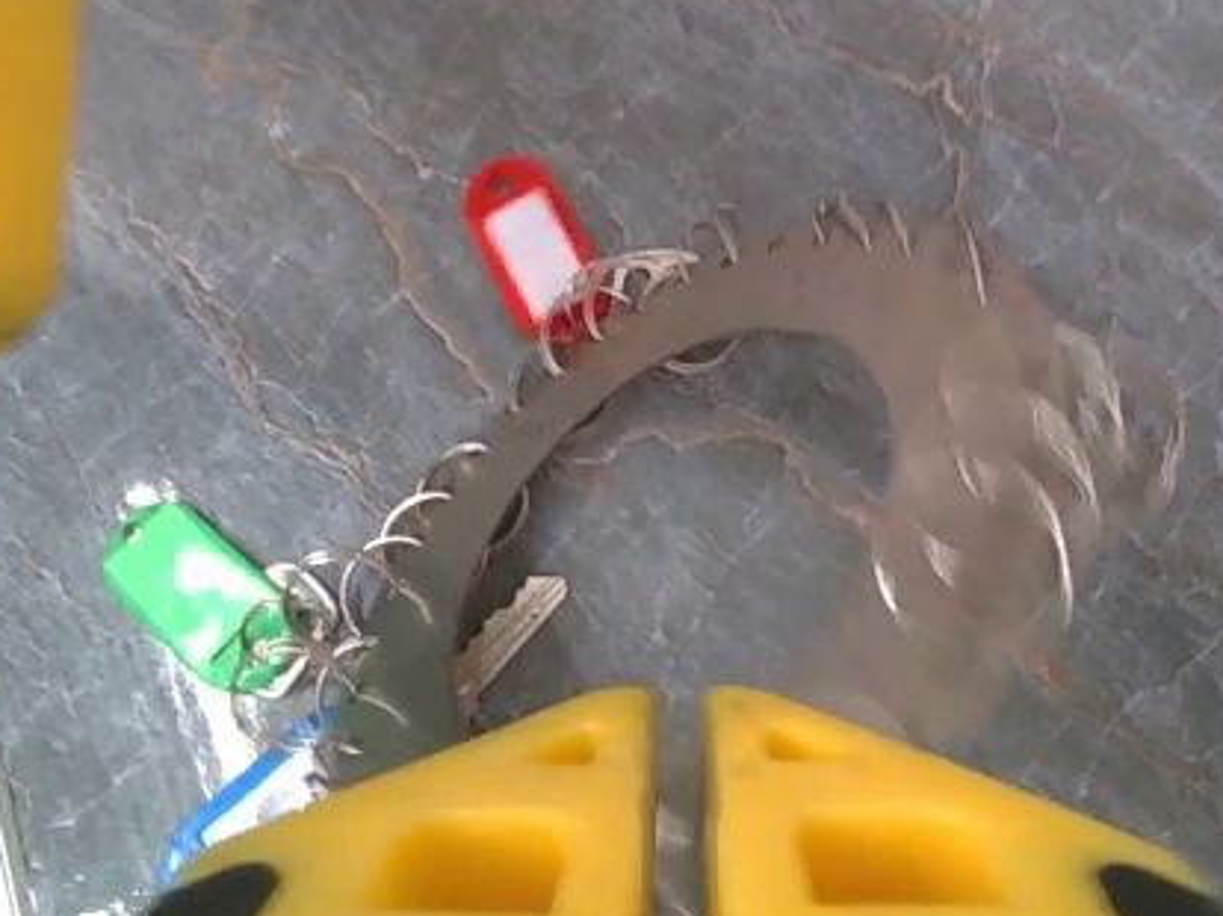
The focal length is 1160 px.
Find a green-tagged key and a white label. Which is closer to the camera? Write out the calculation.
Green-tagged key: pixel (187, 583), depth ≈ 23.6 cm
White label: pixel (530, 240), depth ≈ 26.1 cm
Compare the depths: 23.6 < 26.1
Closer to the camera: green-tagged key
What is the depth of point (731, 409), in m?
0.245
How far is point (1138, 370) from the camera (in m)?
0.242
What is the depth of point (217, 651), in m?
0.231
